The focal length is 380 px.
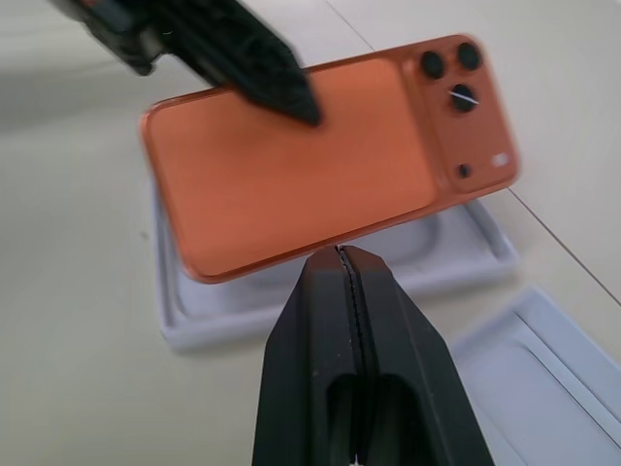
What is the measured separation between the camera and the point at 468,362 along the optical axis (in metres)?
0.191

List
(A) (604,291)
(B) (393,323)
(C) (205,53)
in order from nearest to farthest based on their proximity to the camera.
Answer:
(B) (393,323) → (C) (205,53) → (A) (604,291)

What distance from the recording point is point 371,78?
0.178 meters

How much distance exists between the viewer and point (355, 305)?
70mm

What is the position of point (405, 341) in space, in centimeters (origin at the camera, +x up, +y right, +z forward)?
(-1.8, 1.6, 6.3)

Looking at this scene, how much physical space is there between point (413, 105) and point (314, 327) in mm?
150

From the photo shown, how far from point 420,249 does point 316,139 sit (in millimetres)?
100

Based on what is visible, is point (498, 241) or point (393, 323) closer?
point (393, 323)

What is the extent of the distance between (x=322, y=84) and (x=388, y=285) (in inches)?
4.94

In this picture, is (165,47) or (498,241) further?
(498,241)

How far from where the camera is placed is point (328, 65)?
0.571ft

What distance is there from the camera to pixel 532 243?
24.0 centimetres

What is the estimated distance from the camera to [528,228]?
9.75 inches

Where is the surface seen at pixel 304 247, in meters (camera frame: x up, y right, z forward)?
(-0.006, -0.001, 0.165)

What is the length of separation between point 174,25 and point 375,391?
0.160 meters

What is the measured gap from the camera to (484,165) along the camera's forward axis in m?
0.190

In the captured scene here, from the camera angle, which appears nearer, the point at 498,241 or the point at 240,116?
the point at 240,116

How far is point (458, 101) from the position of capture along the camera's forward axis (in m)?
0.188

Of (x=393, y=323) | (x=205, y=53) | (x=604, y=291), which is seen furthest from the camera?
(x=604, y=291)

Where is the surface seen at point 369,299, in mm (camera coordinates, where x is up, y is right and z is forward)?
(-12, 11, 69)

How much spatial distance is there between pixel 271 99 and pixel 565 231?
0.213 metres

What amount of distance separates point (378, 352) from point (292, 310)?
0.018 m

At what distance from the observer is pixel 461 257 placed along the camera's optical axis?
0.746 feet
